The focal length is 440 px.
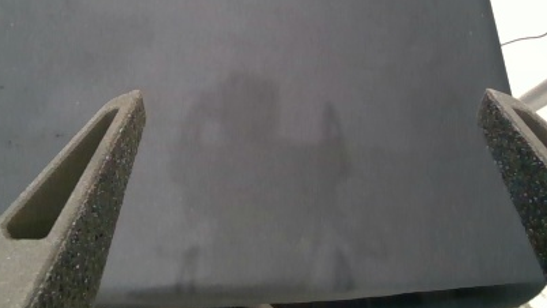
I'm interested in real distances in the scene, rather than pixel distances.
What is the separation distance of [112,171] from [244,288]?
222 millimetres

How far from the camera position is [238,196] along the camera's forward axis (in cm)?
32.2

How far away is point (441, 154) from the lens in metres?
0.349

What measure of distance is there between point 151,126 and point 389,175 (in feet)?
0.603

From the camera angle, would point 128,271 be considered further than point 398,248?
No

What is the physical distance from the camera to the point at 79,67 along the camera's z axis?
336 mm

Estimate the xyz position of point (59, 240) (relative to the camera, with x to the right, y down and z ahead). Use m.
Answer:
(-0.037, 0.015, 0.078)

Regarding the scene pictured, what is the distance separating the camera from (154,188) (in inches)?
12.45

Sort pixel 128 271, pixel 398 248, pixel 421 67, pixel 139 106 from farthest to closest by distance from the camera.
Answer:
1. pixel 421 67
2. pixel 398 248
3. pixel 128 271
4. pixel 139 106

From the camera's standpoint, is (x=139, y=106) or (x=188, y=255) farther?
(x=188, y=255)

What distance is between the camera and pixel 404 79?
364 mm

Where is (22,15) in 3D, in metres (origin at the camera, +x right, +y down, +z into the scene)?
(-0.200, -0.110, 0.343)

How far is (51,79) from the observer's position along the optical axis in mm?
330

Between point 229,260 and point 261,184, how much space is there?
58 millimetres

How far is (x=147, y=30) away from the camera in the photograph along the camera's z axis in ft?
1.152

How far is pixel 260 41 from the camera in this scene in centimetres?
36.0

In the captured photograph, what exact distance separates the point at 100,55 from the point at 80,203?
287 mm

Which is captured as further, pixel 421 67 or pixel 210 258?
pixel 421 67

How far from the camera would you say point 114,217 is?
0.105 metres

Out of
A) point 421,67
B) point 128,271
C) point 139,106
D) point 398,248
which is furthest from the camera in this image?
point 421,67

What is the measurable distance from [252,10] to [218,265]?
8.16 inches

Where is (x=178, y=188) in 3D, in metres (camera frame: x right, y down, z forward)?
(-0.068, 0.024, 0.318)

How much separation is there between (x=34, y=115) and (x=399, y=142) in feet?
0.906
